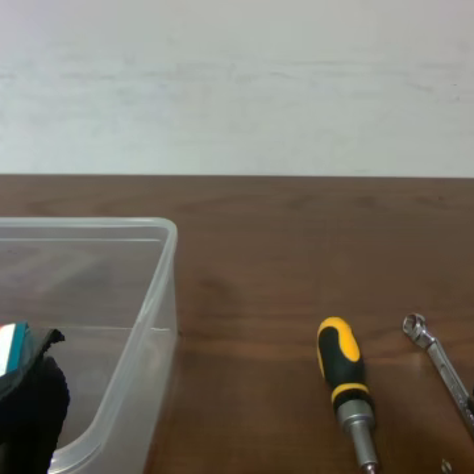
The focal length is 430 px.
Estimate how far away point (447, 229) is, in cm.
48.1
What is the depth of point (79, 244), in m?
0.292
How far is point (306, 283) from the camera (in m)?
0.400
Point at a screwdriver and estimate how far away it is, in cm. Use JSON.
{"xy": [339, 350], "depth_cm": 28.8}
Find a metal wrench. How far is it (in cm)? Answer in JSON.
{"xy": [415, 328], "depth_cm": 33.9}
